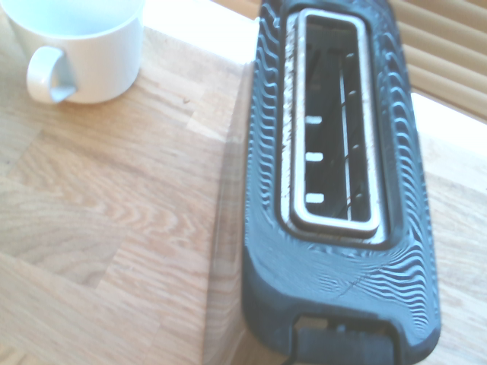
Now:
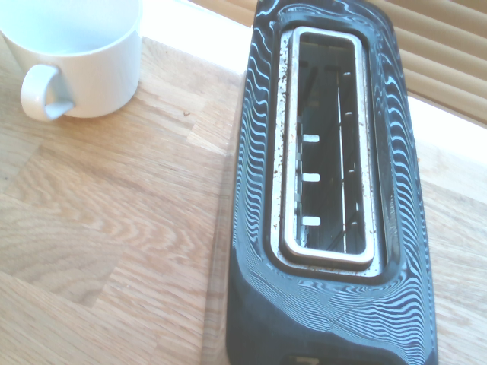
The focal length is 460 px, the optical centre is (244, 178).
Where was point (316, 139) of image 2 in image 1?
[319, 120]
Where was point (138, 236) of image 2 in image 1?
[140, 219]
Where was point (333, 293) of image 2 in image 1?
[341, 258]
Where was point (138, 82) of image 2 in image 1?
[138, 69]
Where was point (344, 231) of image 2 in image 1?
[348, 205]
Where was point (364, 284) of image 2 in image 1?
[370, 249]
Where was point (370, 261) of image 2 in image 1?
[376, 229]
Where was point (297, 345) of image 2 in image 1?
[309, 304]
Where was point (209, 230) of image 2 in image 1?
[210, 214]
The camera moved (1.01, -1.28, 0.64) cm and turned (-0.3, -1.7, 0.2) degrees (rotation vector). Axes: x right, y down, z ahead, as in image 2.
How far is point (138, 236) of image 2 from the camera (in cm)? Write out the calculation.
Match in image 1: (140, 219)
Lens distortion: small
Corrected for the turn = (140, 219) rotated by (0.3, 1.7, -0.2) degrees = (154, 217)
Shift in y = 217 - 236 = -19 px
Pixels from centre = 217 - 178 = 39 px
Depth = (focal length × move down - pixels from centre × move ahead) / shift = (460 × (-1.28) - 39 × 0.64) / (-19) = (-588.8 - 24.96) / (-19) = -613.76 / (-19) = 32.3 cm
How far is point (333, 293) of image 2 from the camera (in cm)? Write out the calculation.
Match in image 1: (341, 258)
Lens distortion: small
Corrected for the turn = (341, 258) rotated by (0.3, 1.7, -0.2) degrees = (356, 256)
Shift in y = 256 - 293 = -37 px
Pixels from centre = 256 - 178 = 78 px
Depth = (focal length × move down - pixels from centre × move ahead) / shift = (460 × (-1.28) - 78 × 0.64) / (-37) = (-588.8 - 49.92) / (-37) = -638.72 / (-37) = 17.3 cm
